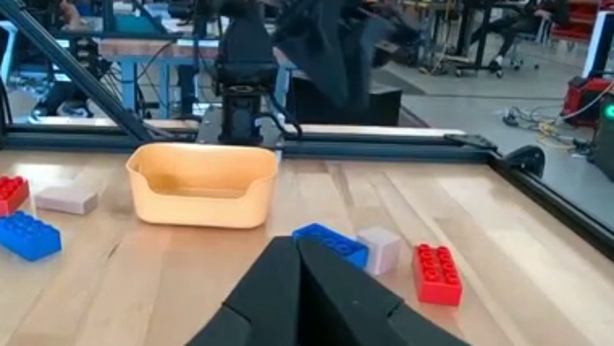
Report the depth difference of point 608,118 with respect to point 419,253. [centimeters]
Something like 317.4 centimetres.
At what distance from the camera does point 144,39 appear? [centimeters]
The camera is 193.7 centimetres from point 144,39.
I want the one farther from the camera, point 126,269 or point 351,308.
The more distant is point 126,269.
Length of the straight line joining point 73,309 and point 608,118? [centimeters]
Around 393.5 centimetres.
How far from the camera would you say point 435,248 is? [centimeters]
48.7 centimetres.
